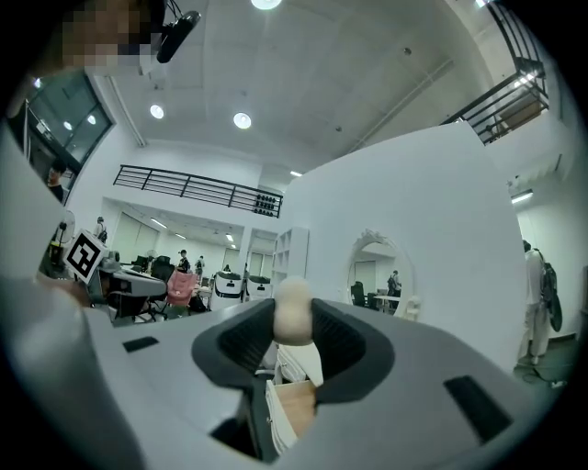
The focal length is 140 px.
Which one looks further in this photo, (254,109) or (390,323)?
(254,109)

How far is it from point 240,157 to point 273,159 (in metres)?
1.203

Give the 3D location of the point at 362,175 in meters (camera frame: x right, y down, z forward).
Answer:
(0.622, -0.519, 1.121)

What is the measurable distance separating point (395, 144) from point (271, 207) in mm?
3712

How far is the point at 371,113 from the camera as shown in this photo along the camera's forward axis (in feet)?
10.557

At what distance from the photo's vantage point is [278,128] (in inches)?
167.95

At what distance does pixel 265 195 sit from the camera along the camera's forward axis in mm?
4322

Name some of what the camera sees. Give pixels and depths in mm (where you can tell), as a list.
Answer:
- sponge (294,310): 104 mm
- drawer (294,408)

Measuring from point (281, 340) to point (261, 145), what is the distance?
575.5cm

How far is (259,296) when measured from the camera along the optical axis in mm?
2733

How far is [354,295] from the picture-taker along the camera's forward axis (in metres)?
0.988

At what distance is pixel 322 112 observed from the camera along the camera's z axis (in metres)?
3.549

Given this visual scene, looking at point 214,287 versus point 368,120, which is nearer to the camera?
point 214,287

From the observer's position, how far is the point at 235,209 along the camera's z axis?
3.750 m

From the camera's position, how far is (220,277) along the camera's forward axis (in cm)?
261.0

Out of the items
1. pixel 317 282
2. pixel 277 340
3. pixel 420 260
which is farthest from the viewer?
pixel 317 282

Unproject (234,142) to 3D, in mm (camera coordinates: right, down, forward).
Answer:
(-2107, -3270, 4256)

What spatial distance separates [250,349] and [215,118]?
20.104 ft
